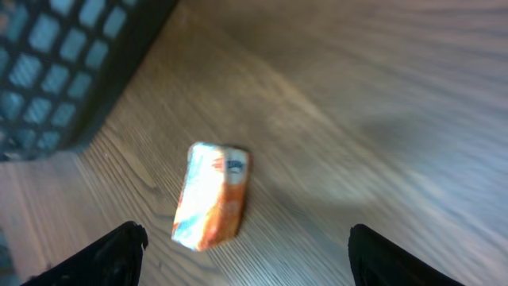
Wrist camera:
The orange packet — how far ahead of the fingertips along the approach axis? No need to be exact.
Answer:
0.07 metres
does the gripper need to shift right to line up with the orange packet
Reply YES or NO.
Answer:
NO
